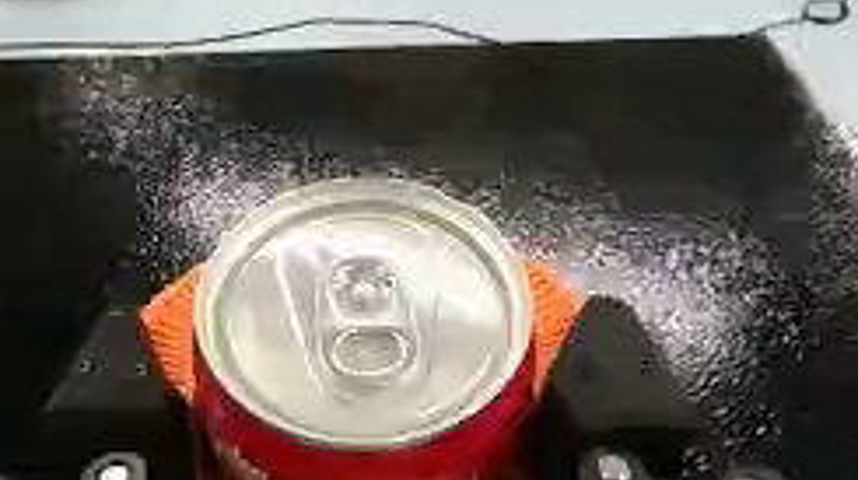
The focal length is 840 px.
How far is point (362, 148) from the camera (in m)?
0.35
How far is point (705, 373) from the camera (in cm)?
26.9
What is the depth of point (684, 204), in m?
0.33
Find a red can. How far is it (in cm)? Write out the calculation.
Pixel: (358, 313)
Opposite edges: (208, 441), (513, 441)
Span in the image = 513 - 208 = 305 px
Actual span ≈ 4.7 cm
Distance from the camera = focal length * actual span / span in the image = 840 * 4.7 / 305 = 12.9 cm
